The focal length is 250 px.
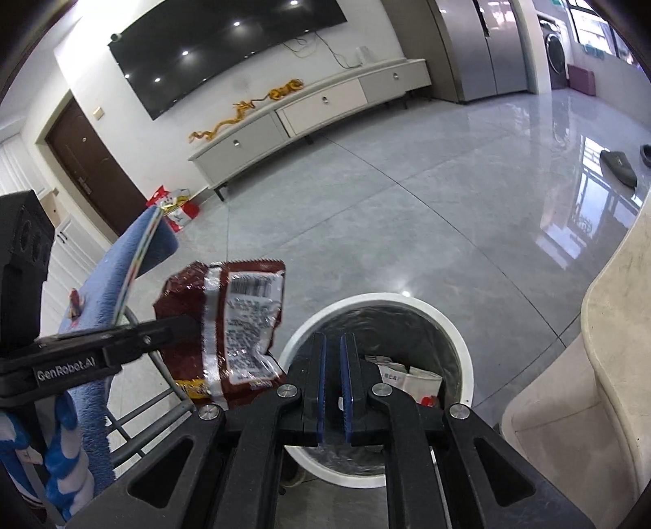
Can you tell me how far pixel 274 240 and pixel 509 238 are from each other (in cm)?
84.9

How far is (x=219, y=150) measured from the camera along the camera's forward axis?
1.354 metres

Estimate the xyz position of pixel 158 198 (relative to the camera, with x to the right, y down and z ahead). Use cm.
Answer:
(-127.1, -58.4, 148.0)

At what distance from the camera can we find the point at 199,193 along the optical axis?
1.735 m

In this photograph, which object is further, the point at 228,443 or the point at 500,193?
the point at 500,193

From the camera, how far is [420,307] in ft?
0.960

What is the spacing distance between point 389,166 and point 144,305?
1549 millimetres

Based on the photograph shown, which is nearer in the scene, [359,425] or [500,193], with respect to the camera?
[359,425]

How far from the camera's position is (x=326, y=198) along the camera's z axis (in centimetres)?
105.3

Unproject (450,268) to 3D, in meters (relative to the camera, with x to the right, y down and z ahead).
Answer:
(0.315, -0.022, 0.607)

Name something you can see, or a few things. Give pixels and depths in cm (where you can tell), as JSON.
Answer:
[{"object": "bin", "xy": [460, 346], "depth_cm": 24.2}, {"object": "TV cabinet", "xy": [309, 118], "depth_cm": 140.7}, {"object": "beige sofa", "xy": [602, 366]}]

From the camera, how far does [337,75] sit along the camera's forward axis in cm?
133.1

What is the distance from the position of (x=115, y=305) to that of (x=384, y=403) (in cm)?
29.3

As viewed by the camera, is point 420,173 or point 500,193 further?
point 420,173

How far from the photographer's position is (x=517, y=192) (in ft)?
2.179

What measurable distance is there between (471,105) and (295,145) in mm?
1373

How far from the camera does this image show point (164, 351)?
144 mm

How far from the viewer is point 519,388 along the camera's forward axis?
14.22 inches
